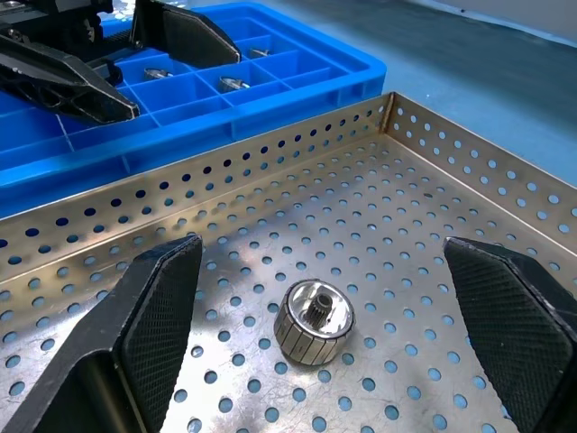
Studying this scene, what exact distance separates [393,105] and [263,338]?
0.227 meters

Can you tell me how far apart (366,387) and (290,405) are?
0.037 meters

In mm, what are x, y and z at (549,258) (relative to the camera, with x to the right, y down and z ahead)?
(168, 26, 223)

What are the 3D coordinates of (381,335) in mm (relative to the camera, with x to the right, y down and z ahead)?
(50, 61, 182)

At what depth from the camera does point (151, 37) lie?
196 mm

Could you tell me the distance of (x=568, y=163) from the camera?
293 millimetres

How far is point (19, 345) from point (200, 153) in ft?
0.450

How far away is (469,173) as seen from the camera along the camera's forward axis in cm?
26.7

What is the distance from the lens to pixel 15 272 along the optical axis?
191 mm

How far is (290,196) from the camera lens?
0.254 metres

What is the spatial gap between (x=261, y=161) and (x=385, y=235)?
3.96 inches

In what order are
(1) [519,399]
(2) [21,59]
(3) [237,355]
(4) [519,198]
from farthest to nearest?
(4) [519,198], (3) [237,355], (2) [21,59], (1) [519,399]

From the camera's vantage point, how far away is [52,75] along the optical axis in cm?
13.2

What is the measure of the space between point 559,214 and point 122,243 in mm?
281

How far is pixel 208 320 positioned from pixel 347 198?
128mm

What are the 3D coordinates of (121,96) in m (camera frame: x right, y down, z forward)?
(-0.063, -0.046, 0.136)

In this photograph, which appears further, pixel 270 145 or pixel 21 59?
pixel 270 145

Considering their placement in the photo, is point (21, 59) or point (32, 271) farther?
point (32, 271)

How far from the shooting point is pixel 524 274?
0.072 metres

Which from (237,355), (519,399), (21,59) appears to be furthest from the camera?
(237,355)

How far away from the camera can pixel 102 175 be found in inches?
7.97

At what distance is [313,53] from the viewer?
13.62 inches
